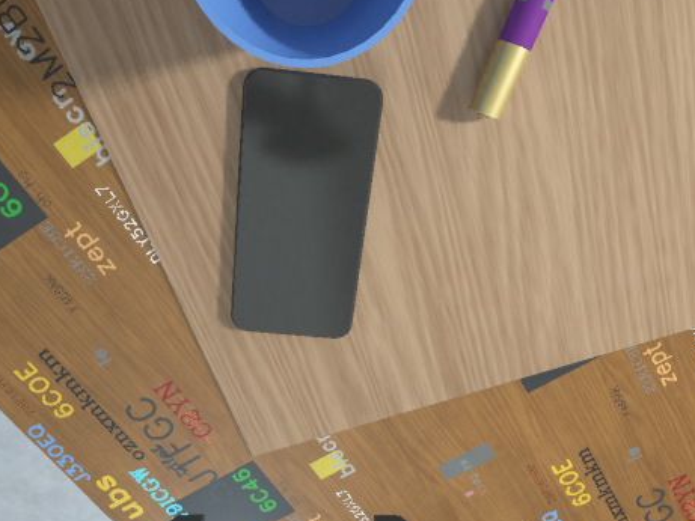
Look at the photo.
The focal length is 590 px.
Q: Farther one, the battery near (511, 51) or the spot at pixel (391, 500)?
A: The spot at pixel (391, 500) is the more distant one.
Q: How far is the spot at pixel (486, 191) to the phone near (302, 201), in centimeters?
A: I get 10.9 centimetres.
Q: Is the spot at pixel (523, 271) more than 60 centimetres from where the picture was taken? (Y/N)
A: N.
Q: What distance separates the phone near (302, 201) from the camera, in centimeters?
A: It's 33.9 centimetres away.
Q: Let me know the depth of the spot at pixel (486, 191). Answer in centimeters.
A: Maybe 35.2 centimetres.
